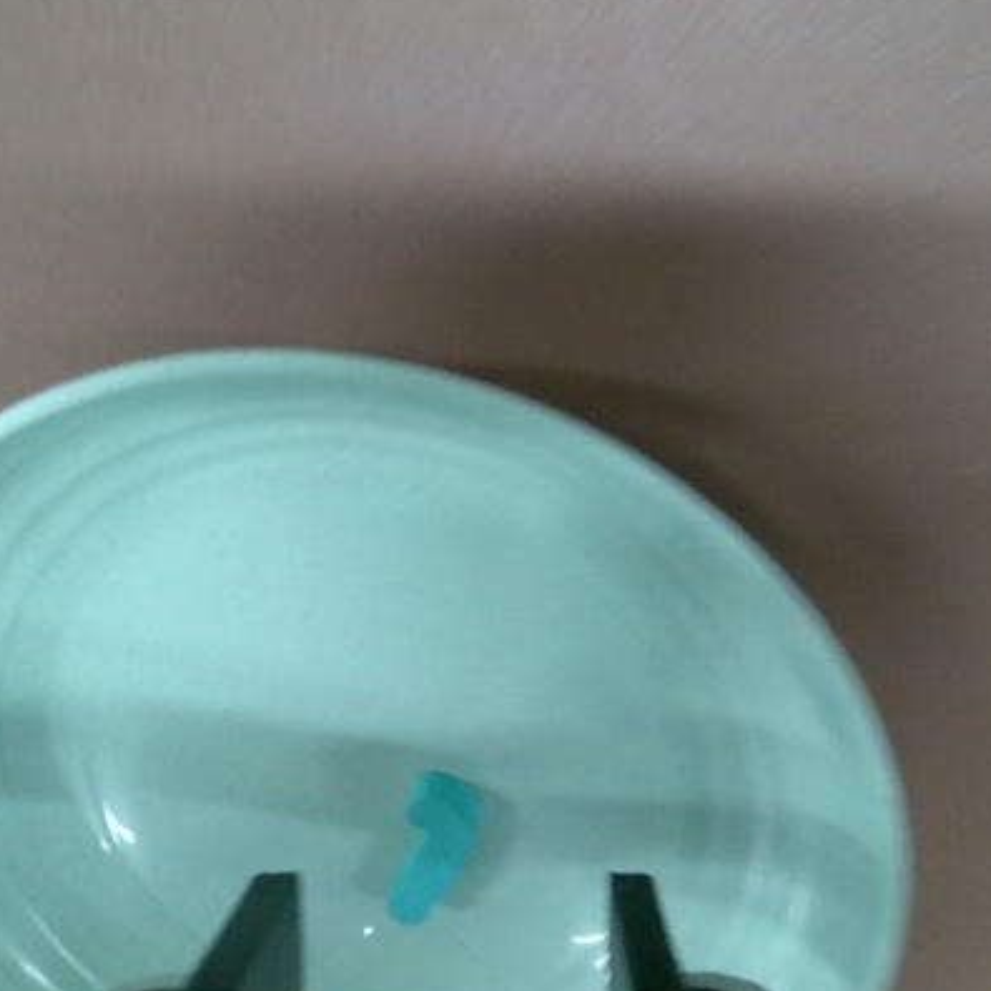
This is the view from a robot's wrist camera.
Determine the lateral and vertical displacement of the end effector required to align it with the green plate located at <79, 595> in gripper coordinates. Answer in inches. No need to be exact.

3 inches to the left, 2 inches up

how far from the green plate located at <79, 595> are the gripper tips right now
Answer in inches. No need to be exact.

4 inches

